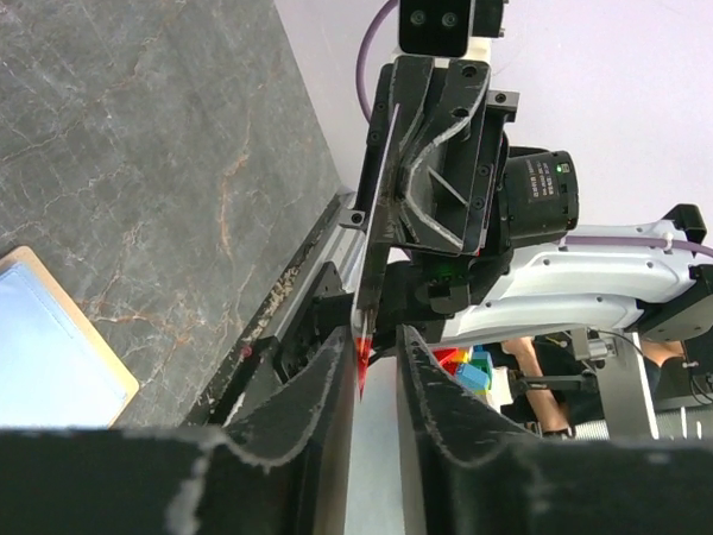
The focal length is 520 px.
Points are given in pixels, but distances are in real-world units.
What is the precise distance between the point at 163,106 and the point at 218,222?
10.0cm

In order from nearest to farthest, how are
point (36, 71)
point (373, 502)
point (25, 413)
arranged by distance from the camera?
point (25, 413), point (36, 71), point (373, 502)

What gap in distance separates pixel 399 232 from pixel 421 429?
162mm

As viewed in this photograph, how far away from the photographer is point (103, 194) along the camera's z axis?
13.06 inches

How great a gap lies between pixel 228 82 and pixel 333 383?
47.1 centimetres

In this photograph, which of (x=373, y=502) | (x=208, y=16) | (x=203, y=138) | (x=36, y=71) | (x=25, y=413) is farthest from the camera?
(x=373, y=502)

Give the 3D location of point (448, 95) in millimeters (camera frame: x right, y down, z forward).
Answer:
(46, -86, 257)

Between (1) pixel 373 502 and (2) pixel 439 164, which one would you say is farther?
(1) pixel 373 502

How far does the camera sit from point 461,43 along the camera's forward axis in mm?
293

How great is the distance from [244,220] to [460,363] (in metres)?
0.568

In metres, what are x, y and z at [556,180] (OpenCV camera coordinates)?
(0.132, -0.058, 0.333)

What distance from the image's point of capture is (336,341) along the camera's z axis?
0.432ft

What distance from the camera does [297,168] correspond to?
0.624 m

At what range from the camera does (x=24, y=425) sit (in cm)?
24.6

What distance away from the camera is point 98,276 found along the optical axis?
31.4 centimetres

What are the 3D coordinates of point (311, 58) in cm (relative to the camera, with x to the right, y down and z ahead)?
(-6.0, -28.4, 70.6)

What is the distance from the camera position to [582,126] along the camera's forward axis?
675 millimetres

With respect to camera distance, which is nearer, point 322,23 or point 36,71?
point 36,71

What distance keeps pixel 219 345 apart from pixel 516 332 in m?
0.286

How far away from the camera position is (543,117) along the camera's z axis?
0.678 meters

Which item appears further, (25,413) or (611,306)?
(611,306)

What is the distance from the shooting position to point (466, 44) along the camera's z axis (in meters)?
0.292

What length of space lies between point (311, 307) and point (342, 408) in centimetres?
45.9
